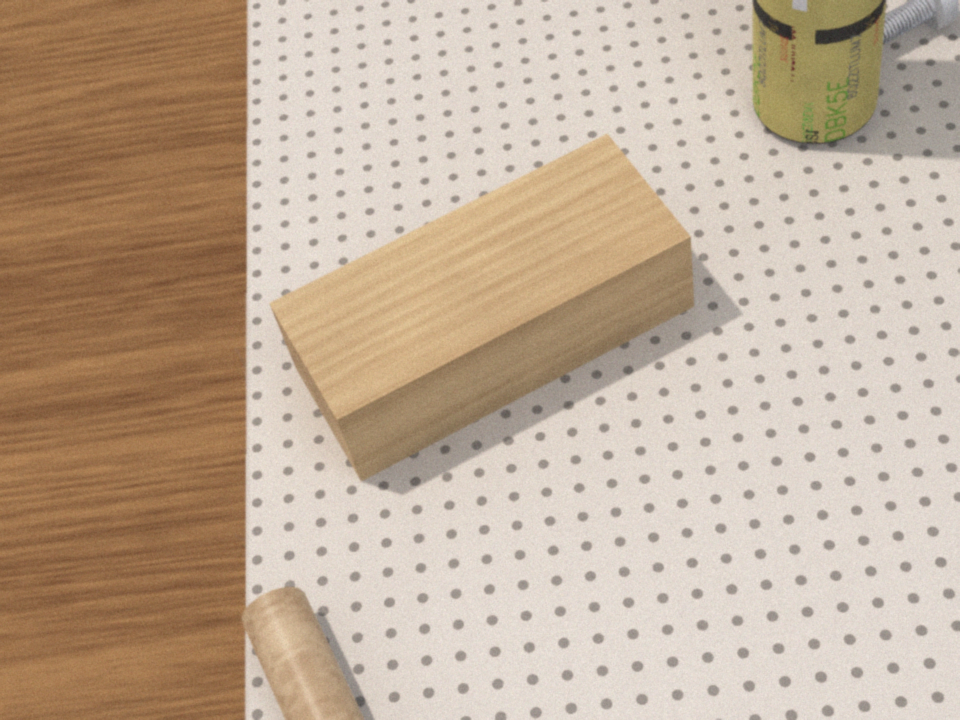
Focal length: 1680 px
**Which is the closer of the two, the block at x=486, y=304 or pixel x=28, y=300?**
block at x=486, y=304

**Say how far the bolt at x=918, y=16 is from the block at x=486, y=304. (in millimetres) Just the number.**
247

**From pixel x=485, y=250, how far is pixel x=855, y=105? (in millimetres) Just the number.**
172

